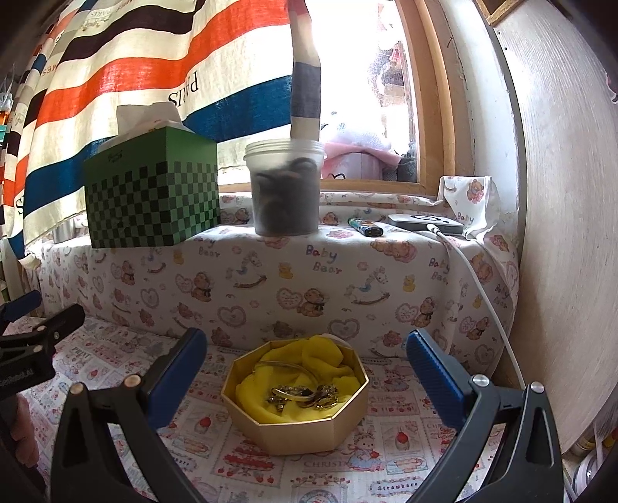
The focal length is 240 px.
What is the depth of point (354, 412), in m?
0.153
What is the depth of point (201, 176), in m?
0.277
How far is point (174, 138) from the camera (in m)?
0.203
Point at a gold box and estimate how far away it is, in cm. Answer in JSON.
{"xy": [320, 435], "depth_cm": 13.3}
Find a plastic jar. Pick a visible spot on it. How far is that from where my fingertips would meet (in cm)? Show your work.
Where the fingertips would meet: at (309, 326), depth ≈ 12.9 cm
Plastic jar: at (284, 168), depth ≈ 23.4 cm
Ahead = object depth - fingertip depth = 23.4 - 12.9 = 10.5 cm
Right of the fingertips ≈ -2.5 cm
Down from the fingertips ≈ -13.3 cm
Total distance = √(ahead² + right² + down²) = √(10.5² + (-2.5)² + (-13.3)²) = 17.1 cm
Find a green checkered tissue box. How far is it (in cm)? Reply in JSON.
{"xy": [151, 189], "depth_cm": 20.9}
